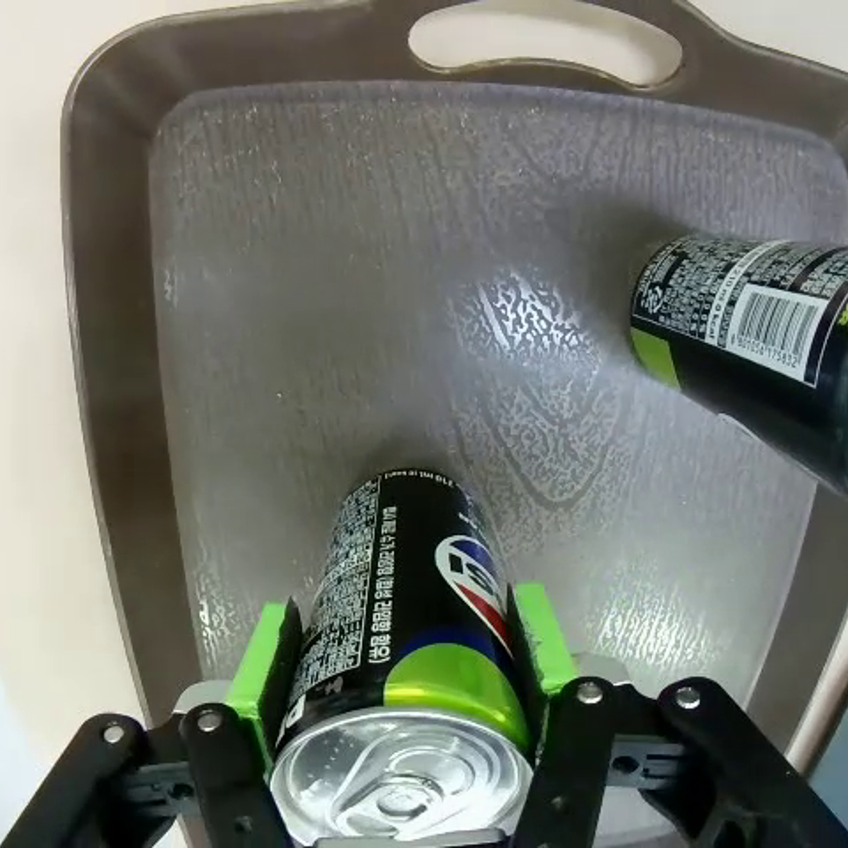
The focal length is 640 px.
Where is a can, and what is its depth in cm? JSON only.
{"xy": [403, 734], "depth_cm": 9.6}
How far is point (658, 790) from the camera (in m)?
0.09
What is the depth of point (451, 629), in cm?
11.5
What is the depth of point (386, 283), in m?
0.19
